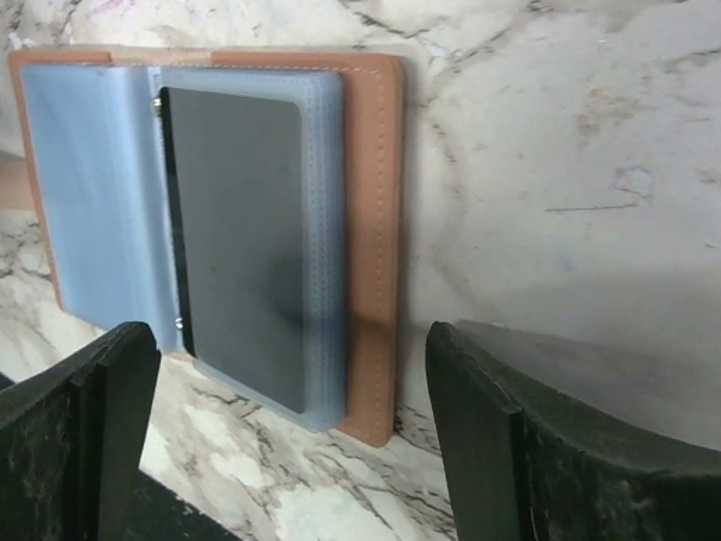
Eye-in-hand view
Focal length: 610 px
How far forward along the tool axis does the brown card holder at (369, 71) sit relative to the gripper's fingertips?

approx. 3.7 cm

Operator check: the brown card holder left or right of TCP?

right

